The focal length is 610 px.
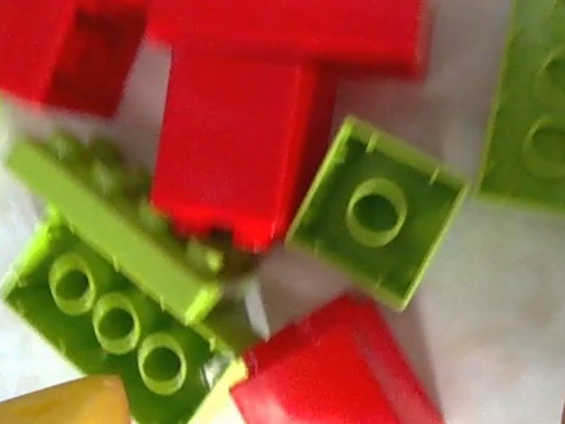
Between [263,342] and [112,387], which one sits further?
[263,342]

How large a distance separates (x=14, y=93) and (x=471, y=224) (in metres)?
0.12

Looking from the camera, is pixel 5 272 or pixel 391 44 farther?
pixel 5 272

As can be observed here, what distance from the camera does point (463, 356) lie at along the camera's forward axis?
15.4 cm

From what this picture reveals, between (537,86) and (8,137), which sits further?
(8,137)

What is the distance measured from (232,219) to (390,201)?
0.04 m

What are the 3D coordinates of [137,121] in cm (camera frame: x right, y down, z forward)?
(-4.2, -2.6, 18.1)

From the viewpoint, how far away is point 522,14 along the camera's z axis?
0.13 m

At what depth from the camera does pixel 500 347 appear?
0.494 feet

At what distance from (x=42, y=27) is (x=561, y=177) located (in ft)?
0.42

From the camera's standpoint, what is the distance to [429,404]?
0.15 meters

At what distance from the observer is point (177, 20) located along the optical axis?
0.461 feet

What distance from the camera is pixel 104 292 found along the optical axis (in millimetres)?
166

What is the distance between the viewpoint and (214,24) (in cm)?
13.8

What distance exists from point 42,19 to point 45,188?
41mm

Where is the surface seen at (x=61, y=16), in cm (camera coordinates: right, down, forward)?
(-5.4, -4.8, 15.2)

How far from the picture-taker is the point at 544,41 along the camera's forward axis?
13.3 centimetres
